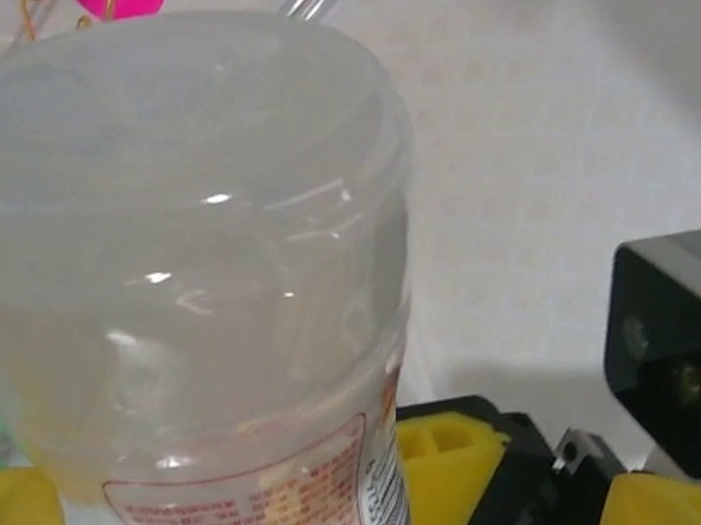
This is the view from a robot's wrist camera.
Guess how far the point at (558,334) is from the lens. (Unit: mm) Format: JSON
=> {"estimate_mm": 720}
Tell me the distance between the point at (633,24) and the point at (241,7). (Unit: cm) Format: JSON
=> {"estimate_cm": 43.0}
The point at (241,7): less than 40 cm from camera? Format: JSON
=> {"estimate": false}
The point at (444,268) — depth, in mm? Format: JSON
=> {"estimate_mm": 785}
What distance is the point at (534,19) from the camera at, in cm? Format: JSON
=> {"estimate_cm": 72.3}
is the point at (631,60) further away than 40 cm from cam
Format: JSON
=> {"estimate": true}
